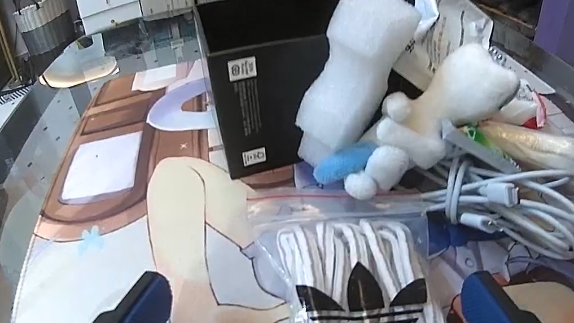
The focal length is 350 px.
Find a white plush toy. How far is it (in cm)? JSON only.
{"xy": [471, 87], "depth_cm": 13.2}
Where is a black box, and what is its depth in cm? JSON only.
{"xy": [264, 46], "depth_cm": 14.5}
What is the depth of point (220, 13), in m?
0.23
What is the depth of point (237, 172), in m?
0.19
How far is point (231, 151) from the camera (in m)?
0.17
